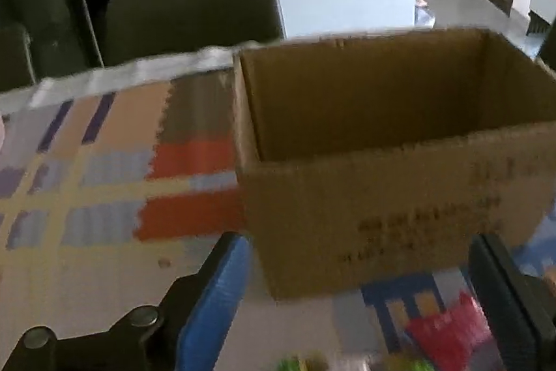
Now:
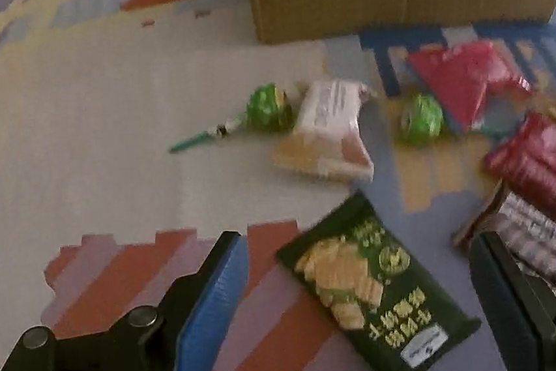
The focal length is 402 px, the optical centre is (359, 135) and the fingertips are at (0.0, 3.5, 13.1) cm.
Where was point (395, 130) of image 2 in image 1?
out of view
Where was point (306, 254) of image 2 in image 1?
out of view
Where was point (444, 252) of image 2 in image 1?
out of view
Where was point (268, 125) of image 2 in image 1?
out of view
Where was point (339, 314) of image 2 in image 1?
out of view
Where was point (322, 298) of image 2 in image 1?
out of view
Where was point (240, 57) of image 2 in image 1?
[260, 317]
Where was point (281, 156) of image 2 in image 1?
out of view
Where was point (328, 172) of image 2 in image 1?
out of view
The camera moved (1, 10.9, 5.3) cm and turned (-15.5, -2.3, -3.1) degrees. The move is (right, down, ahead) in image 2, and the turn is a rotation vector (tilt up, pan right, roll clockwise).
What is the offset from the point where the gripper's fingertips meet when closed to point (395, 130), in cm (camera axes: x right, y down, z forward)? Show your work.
Match in image 1: out of view, so can't triangulate
Depth by eye: about 23.0 cm
Right of the camera = (x - centre x) * depth / focal length = (395 - 359) * 23.0 / 402 = 2.1 cm
Down from the camera = (y - centre y) * depth / focal length = (130 - 135) * 23.0 / 402 = -0.3 cm
From the fingertips = (right, down, depth) - fingertips = (2.1, -0.3, 23.0) - (0.0, 3.5, 13.1) = (2.1, -3.8, 9.9) cm
If I closed now, would that point be between the fingertips? no
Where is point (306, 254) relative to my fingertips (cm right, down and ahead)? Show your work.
Match in image 1: out of view, so can't triangulate
Depth by eye: about 17.9 cm
Right of the camera: about -2.4 cm
Down from the camera: about 5.5 cm
From the fingertips = (right, down, depth) - fingertips = (-2.4, 5.5, 17.9) - (0.0, 3.5, 13.1) = (-2.4, 2.0, 4.8) cm
If I closed now, would that point be between the fingertips? no
